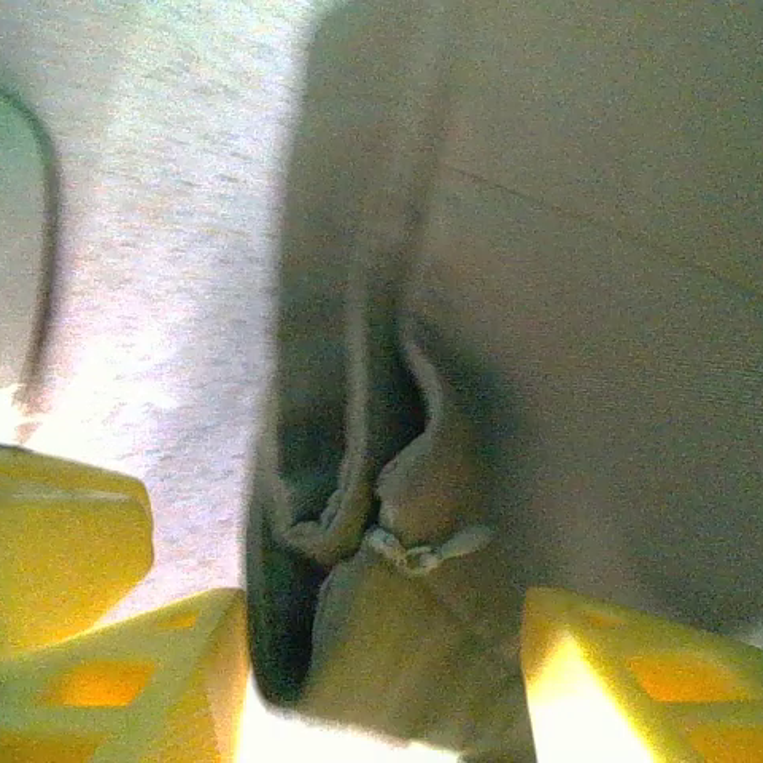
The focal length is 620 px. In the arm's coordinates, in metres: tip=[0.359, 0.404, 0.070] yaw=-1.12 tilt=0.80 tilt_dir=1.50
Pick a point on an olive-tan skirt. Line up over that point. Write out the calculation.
Olive-tan skirt: pixel (580, 318)
Going straight down, the gripper lands at: (557, 528)
Gap right in the image ≈ 0.005 m
Gap up in the image ≈ 0.044 m
Image right, in the arm's axes = (cos(yaw), sin(yaw)) = (cos(-1.12), sin(-1.12)) = (0.436, -0.900)
Image up, in the arm's axes = (-sin(yaw), cos(yaw)) = (0.900, 0.436)
Move = gap right × image right + gap up × image up = 0.005 × (0.436, -0.900) + 0.044 × (0.900, 0.436) = (0.042, 0.015) m
New position = tip + move = (0.359, 0.404) + (0.042, 0.015) = (0.401, 0.419) m
Length of the move = √(0.042² + 0.015²) = 0.045 m
Lined up before the move (within 0.02 m)? 0.045 ≥ 0.02, so no
